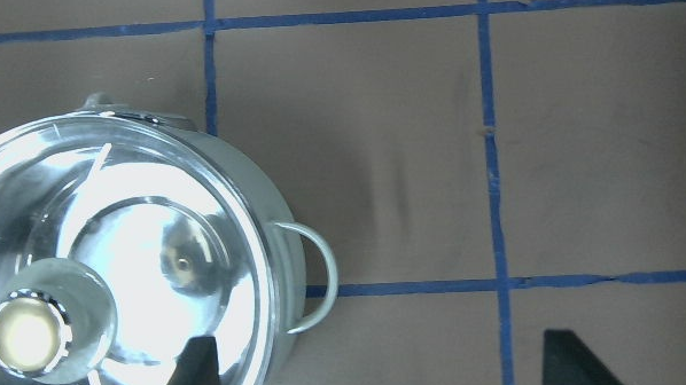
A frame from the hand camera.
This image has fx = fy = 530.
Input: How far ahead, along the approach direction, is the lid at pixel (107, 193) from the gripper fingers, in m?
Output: About 0.253 m
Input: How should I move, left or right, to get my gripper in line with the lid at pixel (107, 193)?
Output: Left
